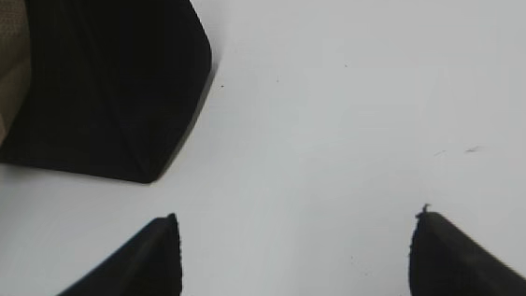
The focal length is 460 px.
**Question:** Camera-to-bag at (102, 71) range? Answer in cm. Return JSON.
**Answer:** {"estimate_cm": 31.5}

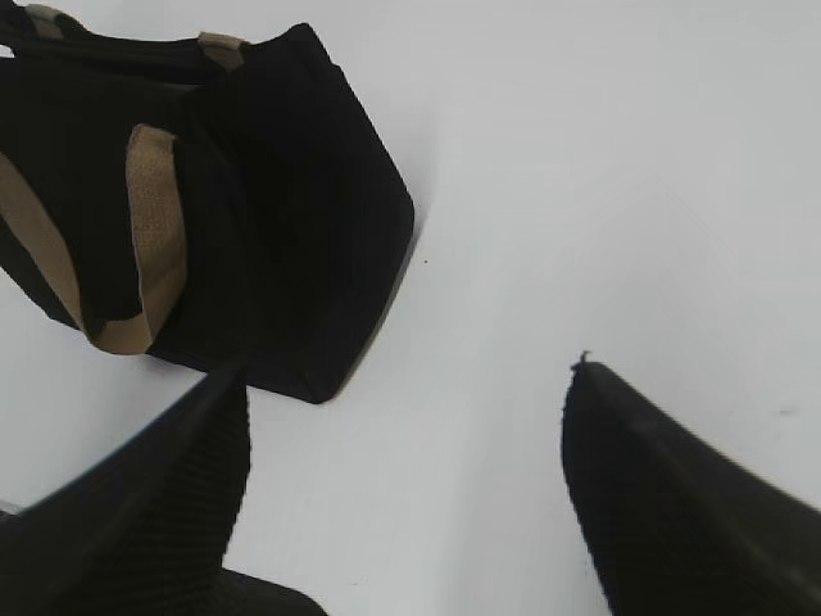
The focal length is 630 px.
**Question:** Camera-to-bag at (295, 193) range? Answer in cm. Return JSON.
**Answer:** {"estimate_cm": 32.0}

